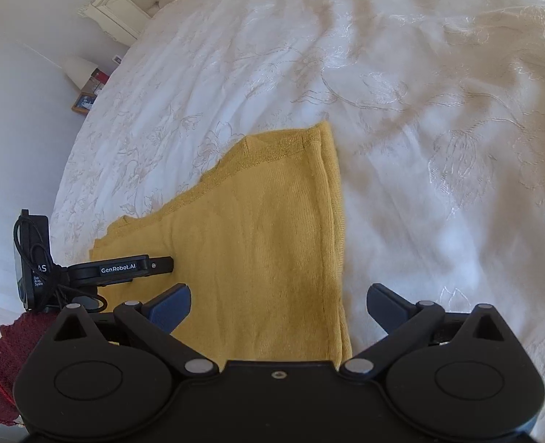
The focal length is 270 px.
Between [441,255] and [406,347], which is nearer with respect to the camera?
[406,347]

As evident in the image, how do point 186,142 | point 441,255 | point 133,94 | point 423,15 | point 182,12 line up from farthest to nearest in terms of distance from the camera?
1. point 182,12
2. point 133,94
3. point 186,142
4. point 423,15
5. point 441,255

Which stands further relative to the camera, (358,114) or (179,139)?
(179,139)

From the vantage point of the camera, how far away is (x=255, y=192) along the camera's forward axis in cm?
23.0

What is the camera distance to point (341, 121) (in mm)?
213

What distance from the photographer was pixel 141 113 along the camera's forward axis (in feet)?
1.659

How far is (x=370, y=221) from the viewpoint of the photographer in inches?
6.99

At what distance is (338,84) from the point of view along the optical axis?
22.5 cm

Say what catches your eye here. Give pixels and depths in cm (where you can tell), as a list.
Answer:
- bedspread [440, 167]: 15.4 cm
- white lamp [79, 70]: 123.6 cm
- cream headboard [113, 14]

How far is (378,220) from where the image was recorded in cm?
17.4

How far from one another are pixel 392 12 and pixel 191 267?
358 mm

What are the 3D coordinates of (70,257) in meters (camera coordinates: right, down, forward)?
(-0.474, 0.083, 0.500)

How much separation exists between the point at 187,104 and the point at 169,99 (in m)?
0.110

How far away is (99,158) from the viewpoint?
0.574 m

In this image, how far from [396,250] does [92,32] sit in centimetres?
201.5

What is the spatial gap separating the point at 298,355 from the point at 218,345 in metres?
0.074

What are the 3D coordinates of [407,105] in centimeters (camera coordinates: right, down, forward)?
(10.6, -9.2, 18.1)

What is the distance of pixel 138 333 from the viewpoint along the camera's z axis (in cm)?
6.8
